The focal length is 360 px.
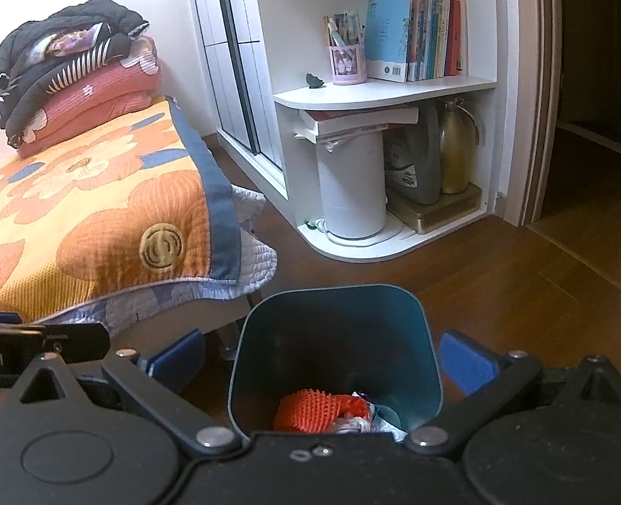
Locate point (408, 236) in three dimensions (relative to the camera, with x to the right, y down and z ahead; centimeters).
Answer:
(26.6, -4.2, 95.9)

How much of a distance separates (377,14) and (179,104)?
116.3cm

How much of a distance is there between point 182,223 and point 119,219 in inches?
4.03

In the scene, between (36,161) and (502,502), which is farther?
(36,161)

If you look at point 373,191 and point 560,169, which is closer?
point 373,191

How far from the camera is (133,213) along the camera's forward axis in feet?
1.650

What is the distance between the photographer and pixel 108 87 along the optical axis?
1101 millimetres

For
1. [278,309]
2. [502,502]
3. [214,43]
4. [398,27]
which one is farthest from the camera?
[214,43]

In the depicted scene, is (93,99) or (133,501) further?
(93,99)

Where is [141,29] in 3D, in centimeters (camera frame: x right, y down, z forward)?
(-65.0, -83.6, 106.7)

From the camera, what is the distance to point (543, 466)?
42mm

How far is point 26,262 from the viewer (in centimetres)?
45.1

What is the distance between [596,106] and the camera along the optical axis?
57.57 inches

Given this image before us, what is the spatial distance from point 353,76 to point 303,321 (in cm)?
63.5

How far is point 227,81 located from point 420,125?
872 millimetres

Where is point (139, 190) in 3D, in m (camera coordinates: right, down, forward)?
(-0.288, -0.104, 0.556)

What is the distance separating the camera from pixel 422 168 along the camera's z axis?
0.883 metres

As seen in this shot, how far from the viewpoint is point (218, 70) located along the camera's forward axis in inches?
54.09

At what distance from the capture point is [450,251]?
2.972 feet

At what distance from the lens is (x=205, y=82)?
1.579 meters

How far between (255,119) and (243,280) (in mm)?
935

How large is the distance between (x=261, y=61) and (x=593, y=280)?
1058 mm

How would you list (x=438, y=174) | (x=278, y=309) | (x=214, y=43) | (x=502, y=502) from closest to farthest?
1. (x=502, y=502)
2. (x=278, y=309)
3. (x=438, y=174)
4. (x=214, y=43)
